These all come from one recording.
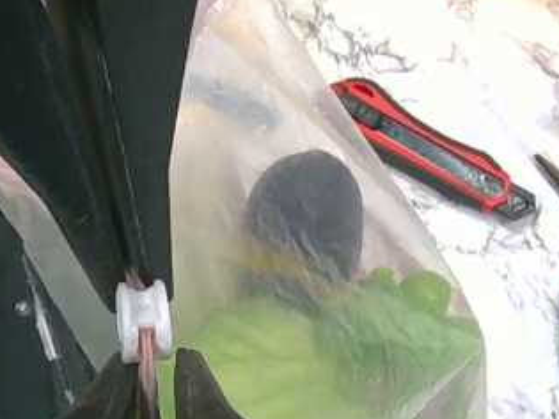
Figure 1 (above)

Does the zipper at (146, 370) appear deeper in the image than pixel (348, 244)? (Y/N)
N.
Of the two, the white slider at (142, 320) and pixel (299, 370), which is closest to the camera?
The white slider at (142, 320).
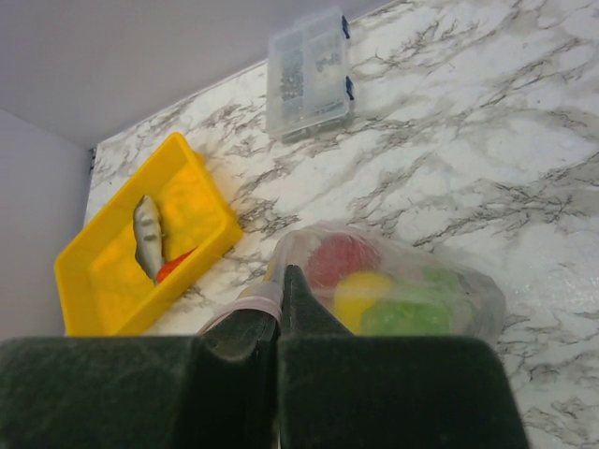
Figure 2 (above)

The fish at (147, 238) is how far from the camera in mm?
About 637 millimetres.
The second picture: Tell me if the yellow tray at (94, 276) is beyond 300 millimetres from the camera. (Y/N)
Y.
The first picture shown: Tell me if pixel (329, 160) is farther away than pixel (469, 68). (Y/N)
N.
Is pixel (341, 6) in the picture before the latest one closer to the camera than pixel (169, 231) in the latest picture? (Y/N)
Y.
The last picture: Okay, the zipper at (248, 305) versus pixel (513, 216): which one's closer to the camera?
The zipper at (248, 305).
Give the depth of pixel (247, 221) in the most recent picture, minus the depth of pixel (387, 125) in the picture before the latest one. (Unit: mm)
111 millimetres.
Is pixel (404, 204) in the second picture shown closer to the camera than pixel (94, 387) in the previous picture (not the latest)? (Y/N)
N.
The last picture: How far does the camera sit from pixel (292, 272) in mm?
About 137 millimetres.
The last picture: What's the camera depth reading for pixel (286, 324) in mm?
About 88 millimetres.
